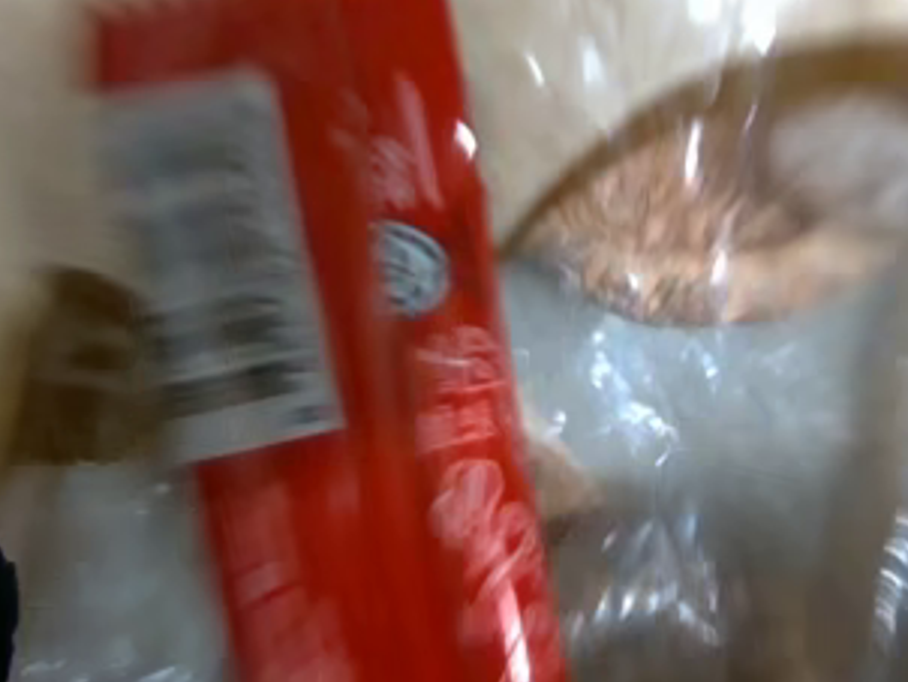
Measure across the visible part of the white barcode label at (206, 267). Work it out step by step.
True size ≈ 1.4 cm
Edges: (152, 278), (306, 248)
Size in the image = √((306 - 152)² + (278 - 248)²) = 157 px
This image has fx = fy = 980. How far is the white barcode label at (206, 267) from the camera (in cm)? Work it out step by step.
Distance = focal length · true size / size in the image = 980 · 1.4 / 157 = 8.7 cm
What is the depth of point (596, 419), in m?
0.102
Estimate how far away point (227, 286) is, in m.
0.085
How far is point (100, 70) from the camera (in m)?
0.086
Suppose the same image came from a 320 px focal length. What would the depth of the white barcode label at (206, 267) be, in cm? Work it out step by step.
Distance = focal length · true size / size in the image = 320 · 1.4 / 157 = 2.9 cm
